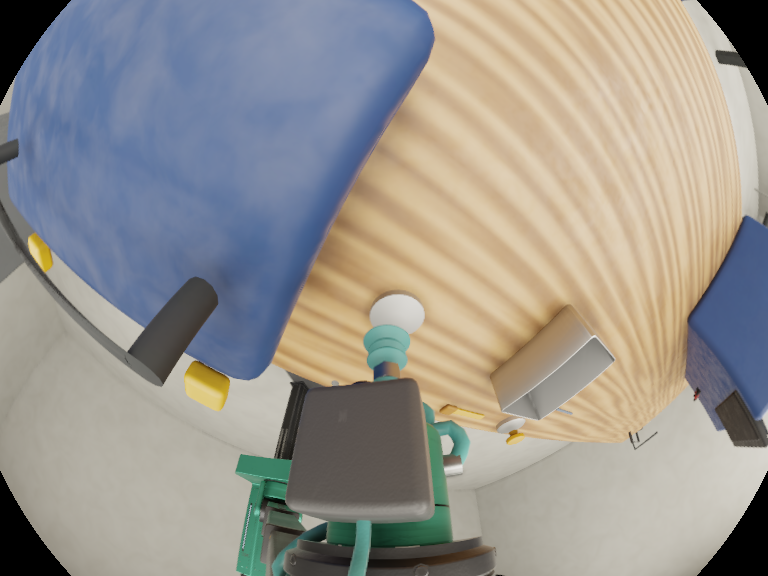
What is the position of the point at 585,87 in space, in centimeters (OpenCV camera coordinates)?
(26.8, -26.7, 18.8)

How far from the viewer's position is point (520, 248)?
0.324 metres

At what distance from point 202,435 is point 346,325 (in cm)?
413.3

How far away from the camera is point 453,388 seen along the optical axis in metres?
0.496

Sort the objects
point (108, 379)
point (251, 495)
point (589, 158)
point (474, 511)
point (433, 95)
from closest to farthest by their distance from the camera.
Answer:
point (433, 95)
point (589, 158)
point (251, 495)
point (108, 379)
point (474, 511)

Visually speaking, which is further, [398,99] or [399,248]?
[399,248]

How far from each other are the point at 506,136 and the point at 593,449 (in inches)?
209.48

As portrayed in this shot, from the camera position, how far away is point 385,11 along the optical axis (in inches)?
2.61

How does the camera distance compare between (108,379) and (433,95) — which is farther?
(108,379)

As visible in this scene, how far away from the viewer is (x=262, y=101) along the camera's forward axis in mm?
88

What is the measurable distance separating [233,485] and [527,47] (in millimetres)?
4489

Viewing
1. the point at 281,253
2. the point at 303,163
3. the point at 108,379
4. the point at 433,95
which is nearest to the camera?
the point at 303,163

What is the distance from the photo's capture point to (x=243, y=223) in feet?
0.399

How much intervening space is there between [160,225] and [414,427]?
180 mm

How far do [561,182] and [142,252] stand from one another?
1.493 ft

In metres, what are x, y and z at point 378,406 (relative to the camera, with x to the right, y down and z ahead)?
(-0.001, 0.028, 0.057)

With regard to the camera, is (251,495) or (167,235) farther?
(251,495)

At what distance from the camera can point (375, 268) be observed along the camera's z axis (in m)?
0.342

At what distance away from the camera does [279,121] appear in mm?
95

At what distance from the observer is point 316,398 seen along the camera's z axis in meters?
0.062

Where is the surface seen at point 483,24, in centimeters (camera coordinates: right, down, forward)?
(11.4, -30.2, 16.5)

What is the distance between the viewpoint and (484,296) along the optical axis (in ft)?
1.209

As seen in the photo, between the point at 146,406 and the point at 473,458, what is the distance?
4966 millimetres
